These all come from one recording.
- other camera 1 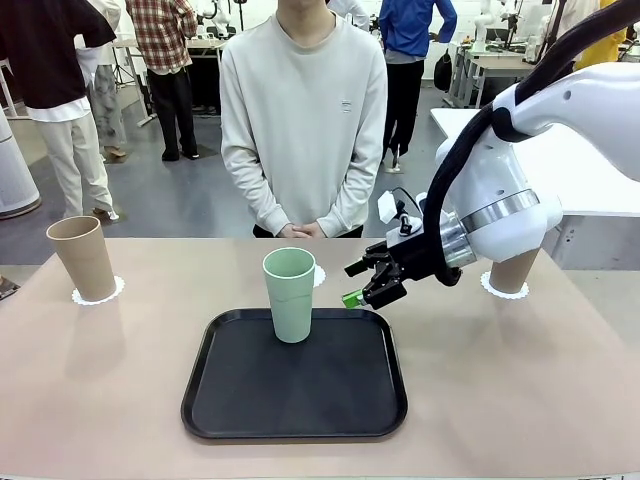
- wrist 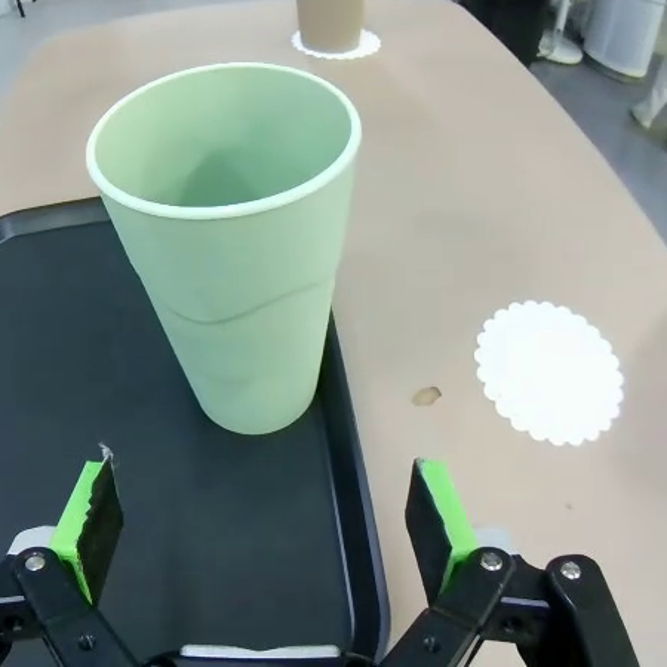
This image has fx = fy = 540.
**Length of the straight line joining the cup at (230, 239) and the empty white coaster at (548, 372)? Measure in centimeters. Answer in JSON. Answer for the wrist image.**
{"value_cm": 23.0}

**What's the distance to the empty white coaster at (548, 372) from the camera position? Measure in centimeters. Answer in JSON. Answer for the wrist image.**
{"value_cm": 27.9}

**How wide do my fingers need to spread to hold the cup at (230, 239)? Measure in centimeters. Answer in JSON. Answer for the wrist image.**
{"value_cm": 7.4}

